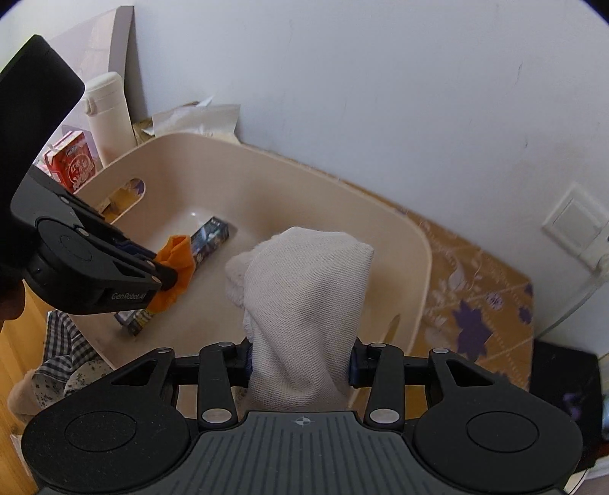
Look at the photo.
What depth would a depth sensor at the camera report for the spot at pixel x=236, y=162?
The camera is 266 mm from the spot at pixel x=236, y=162.
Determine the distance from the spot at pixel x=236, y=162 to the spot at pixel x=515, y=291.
About 386 mm, straight-line.
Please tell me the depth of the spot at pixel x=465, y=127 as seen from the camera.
Maybe 261 mm.
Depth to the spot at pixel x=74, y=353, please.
Close to 177 mm.
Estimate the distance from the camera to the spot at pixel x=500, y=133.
Depth: 238 mm.
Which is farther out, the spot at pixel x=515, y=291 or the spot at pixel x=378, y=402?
The spot at pixel x=515, y=291 sits farther back.
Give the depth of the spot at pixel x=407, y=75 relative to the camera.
It's 258 mm away.
